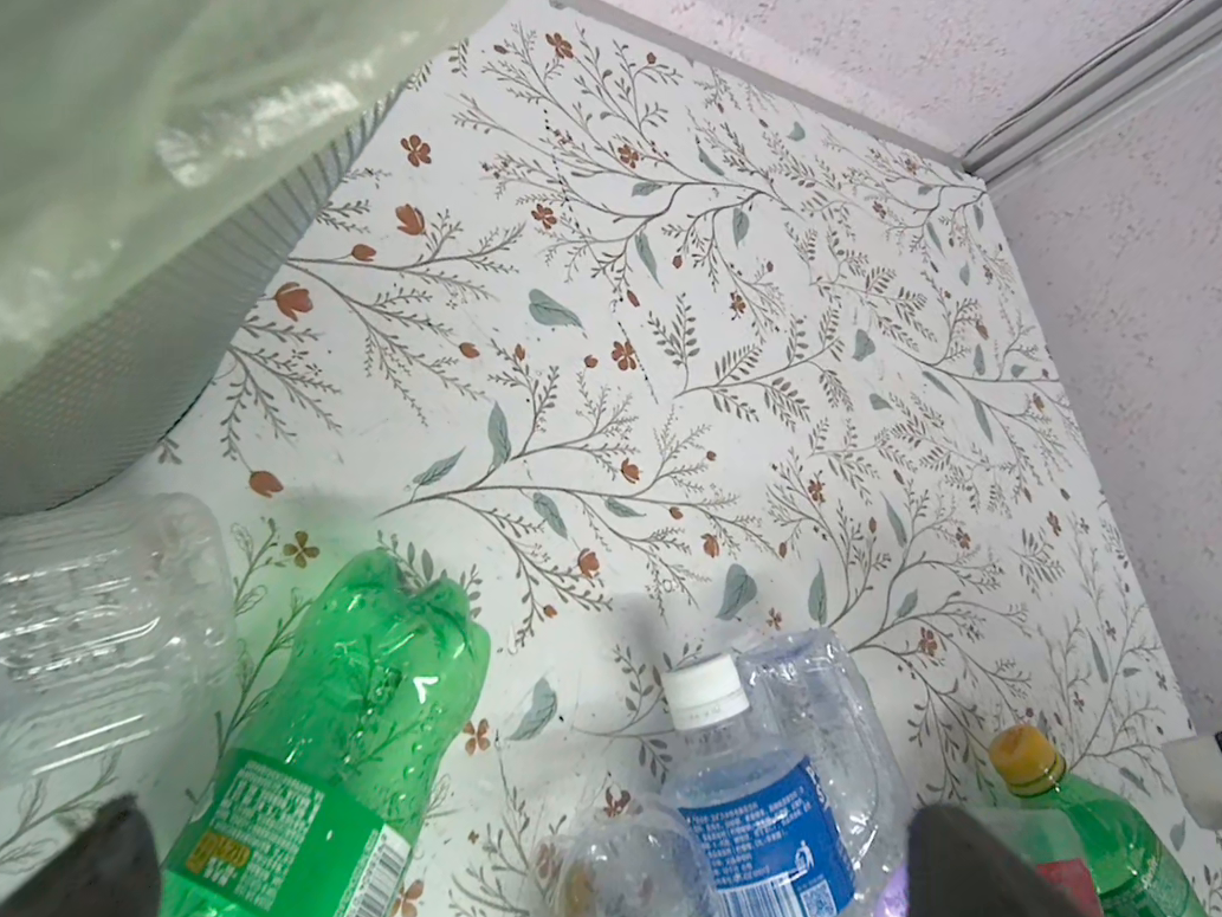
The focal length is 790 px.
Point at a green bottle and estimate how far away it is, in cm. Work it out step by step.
Location: (290, 856)
Edges: (204, 809), (396, 893)
Size in pixels = √((396 - 204)² + (893 - 809)²) = 210 px
Real size ≈ 5.4 cm
Depth = focal length × real size / size in pixels = 790 × 5.4 / 210 = 20.3 cm
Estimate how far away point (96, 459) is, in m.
0.227
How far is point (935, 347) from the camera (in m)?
0.567
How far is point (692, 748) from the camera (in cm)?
31.4
